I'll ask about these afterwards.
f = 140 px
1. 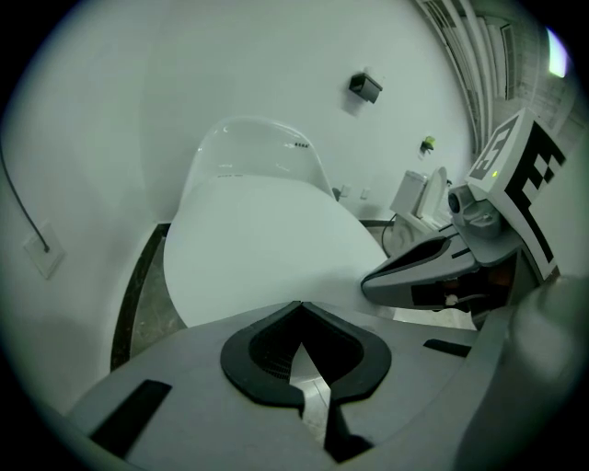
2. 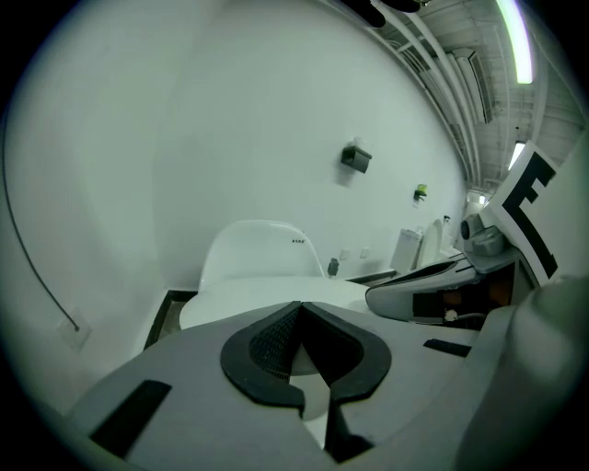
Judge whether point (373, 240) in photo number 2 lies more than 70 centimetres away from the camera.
Yes
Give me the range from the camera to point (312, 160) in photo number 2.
76 centimetres
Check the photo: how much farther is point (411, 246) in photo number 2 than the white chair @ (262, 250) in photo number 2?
40 centimetres
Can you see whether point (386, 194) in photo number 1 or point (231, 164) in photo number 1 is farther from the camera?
Point (386, 194) in photo number 1
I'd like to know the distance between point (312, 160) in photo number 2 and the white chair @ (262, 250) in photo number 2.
61 centimetres
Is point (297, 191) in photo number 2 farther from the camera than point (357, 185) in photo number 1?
No
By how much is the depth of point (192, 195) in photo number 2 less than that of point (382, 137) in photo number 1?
27 centimetres
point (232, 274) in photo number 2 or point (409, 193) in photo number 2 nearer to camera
Point (232, 274) in photo number 2
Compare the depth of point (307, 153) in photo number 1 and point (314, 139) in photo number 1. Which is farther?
Point (314, 139) in photo number 1
